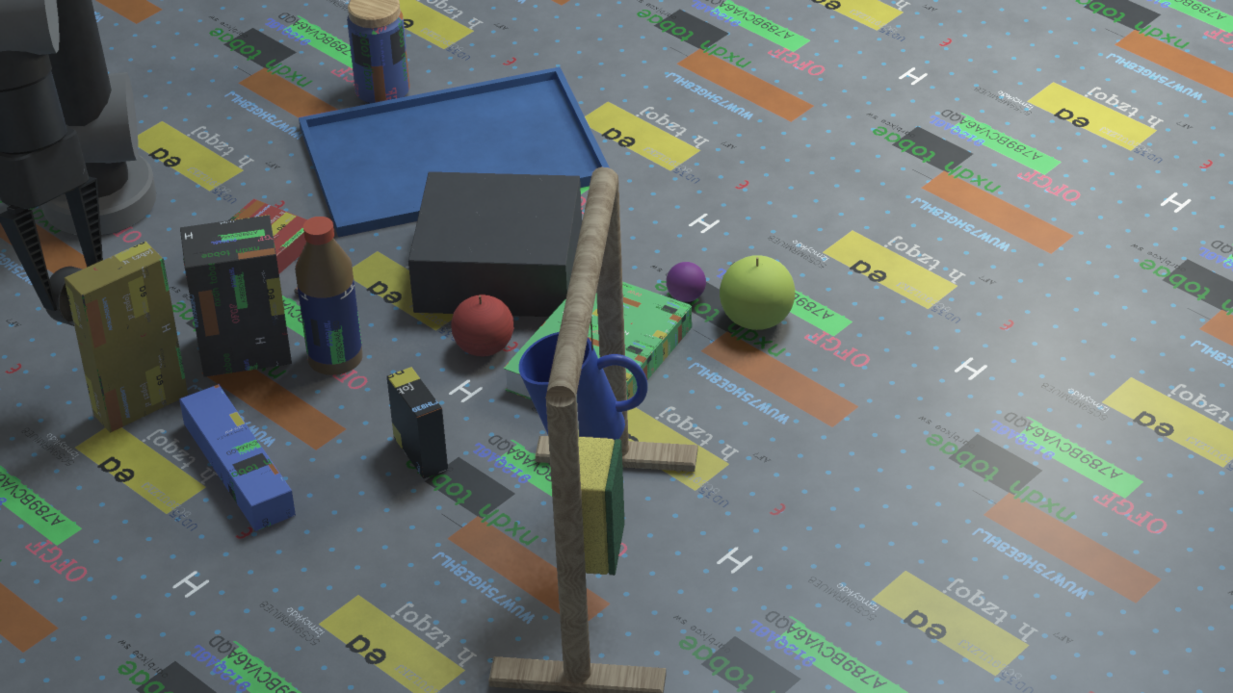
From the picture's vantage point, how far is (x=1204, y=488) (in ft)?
8.74

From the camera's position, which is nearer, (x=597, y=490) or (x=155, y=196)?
(x=597, y=490)

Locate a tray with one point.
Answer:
(445, 136)

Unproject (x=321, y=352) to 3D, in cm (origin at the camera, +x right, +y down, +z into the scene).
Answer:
(-30.5, 0.6, 281.3)

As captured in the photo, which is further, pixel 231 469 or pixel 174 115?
pixel 174 115

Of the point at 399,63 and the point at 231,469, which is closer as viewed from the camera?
the point at 231,469

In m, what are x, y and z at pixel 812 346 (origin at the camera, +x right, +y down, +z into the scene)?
(0.205, 0.001, 2.841)

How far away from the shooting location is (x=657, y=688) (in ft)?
8.11

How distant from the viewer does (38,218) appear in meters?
3.05

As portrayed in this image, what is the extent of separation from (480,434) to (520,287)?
192 millimetres

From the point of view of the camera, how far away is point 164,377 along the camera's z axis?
109.41 inches

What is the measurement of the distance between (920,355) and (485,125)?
626 millimetres

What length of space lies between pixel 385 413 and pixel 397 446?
5.2 cm

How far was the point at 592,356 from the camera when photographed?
2.47 metres

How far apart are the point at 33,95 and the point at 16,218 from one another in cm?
12.5

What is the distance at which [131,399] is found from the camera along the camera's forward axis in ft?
9.08

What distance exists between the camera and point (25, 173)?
103.66 inches

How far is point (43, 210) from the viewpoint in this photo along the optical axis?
303.5 centimetres
